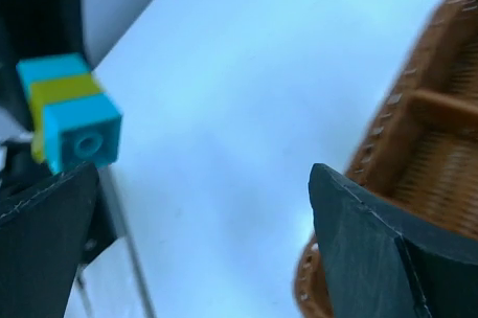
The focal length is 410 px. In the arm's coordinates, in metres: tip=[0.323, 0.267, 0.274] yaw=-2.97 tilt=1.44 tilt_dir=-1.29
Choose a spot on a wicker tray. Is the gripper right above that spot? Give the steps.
Wicker tray: pixel (451, 148)
Going straight down, the gripper lands at: (409, 271)
Error right in the picture: about 0.055 m
Error up in the picture: about 0.089 m
Picture right, in the arm's axes = (cos(yaw), sin(yaw)) = (cos(-2.97), sin(-2.97)) = (-0.985, -0.171)
Picture up, in the arm's axes = (-sin(yaw), cos(yaw)) = (0.171, -0.985)
Move = error right * picture right + error up * picture up = 0.055 * (-0.985, -0.171) + 0.089 * (0.171, -0.985) = (-0.039, -0.097) m
Goal = tip + move = (0.323, 0.267) + (-0.039, -0.097) = (0.284, 0.170) m
Length of the move = sqrt((-0.039)^2 + (-0.097)^2) = 0.105 m
Lined up (within 0.02 m)? 0.105 >= 0.02, so no
